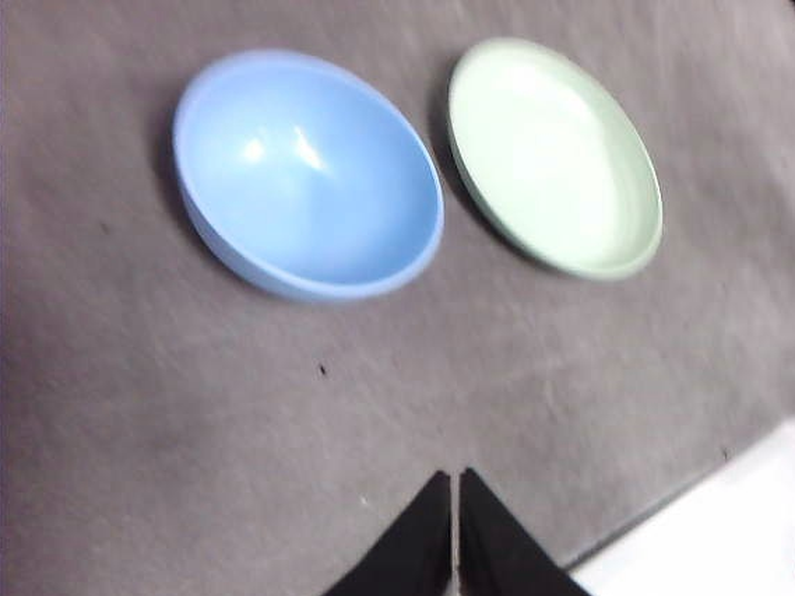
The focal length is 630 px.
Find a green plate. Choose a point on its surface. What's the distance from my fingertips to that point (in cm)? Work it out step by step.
Where the fingertips would meet: at (461, 489), depth ~ 12.3 cm
Green plate: at (552, 160), depth ~ 50.3 cm
Forward = object depth - fingertip depth = 50.3 - 12.3 = 38.0 cm
Right of the fingertips ~ 7.5 cm
Down from the fingertips ~ -17.0 cm
Distance = sqrt(forward**2 + right**2 + down**2) = sqrt(38.0**2 + 7.5**2 + (-17.0)**2) = 42.3 cm
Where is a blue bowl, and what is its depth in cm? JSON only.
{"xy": [310, 185], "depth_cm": 36.6}
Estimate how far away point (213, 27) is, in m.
0.38
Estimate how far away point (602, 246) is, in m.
0.49
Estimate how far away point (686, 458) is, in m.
0.46
